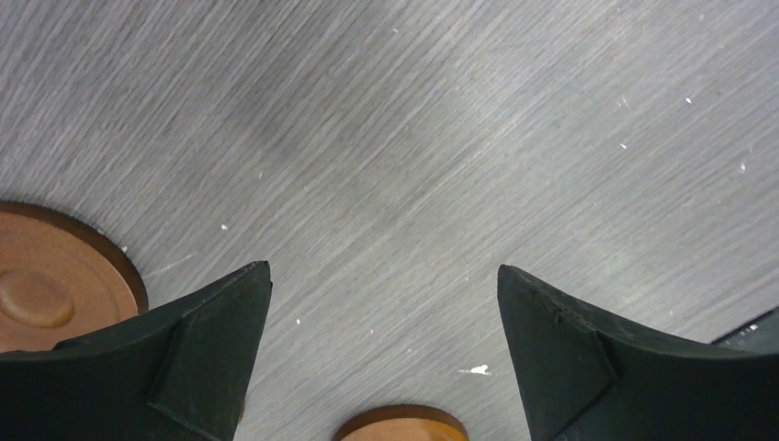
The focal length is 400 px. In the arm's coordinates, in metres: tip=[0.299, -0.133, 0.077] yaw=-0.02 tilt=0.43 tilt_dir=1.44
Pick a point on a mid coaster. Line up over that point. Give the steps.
Mid coaster: at (393, 423)
Where the gripper would land: (378, 204)
Error right in the image ≈ 0.008 m
Error up in the image ≈ -0.168 m
Image right, in the arm's axes = (cos(yaw), sin(yaw)) = (cos(-0.02), sin(-0.02)) = (1.000, -0.020)
Image up, in the arm's axes = (-sin(yaw), cos(yaw)) = (0.020, 1.000)
Move = error right × image right + error up × image up = 0.008 × (1.000, -0.020) + (-0.168) × (0.020, 1.000) = (0.005, -0.168) m
Target = tip + move = (0.299, -0.133) + (0.005, -0.168) = (0.304, -0.301) m
Distance to move = √(0.005² + (-0.168)²) = 0.168 m
Lined up already (within 0.02 m)? 0.168 ≥ 0.02, so no
